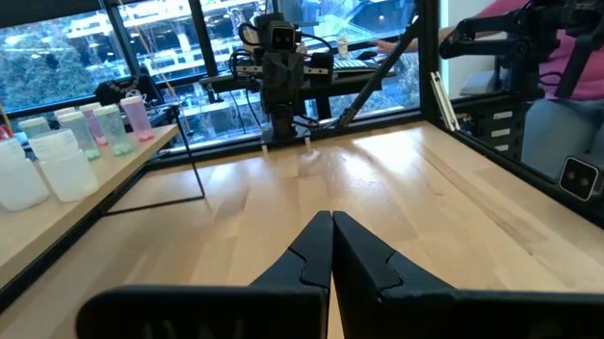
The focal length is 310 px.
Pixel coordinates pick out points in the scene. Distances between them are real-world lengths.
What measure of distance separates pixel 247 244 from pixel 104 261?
0.721ft

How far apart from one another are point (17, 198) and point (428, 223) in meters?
0.435

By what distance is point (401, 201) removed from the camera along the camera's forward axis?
448mm

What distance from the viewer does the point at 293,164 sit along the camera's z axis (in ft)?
2.173

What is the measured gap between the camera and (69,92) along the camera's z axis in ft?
11.073

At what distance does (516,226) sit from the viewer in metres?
0.355

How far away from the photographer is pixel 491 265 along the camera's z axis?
312 mm

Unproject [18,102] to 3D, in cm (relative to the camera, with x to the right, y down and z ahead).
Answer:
(-302.3, -71.4, 331.4)

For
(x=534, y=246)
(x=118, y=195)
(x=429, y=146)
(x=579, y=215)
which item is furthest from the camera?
(x=118, y=195)

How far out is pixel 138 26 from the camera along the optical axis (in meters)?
3.204

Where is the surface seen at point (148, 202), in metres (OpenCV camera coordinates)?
(-0.307, 0.067, 0.622)

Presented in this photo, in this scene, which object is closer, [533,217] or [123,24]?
[533,217]

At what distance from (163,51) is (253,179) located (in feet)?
10.618

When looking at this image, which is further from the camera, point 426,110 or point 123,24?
point 123,24

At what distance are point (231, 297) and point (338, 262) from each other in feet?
0.188

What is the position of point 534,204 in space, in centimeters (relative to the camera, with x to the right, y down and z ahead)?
(29.1, 4.4, 38.5)

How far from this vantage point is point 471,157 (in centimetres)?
53.4

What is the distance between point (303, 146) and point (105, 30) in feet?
11.704

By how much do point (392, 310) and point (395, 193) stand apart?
44.1 centimetres

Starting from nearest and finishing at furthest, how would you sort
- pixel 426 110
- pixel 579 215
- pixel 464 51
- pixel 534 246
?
pixel 534 246 → pixel 579 215 → pixel 426 110 → pixel 464 51

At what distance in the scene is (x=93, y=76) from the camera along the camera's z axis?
3374mm

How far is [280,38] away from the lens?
595 mm

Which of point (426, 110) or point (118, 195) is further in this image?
point (426, 110)
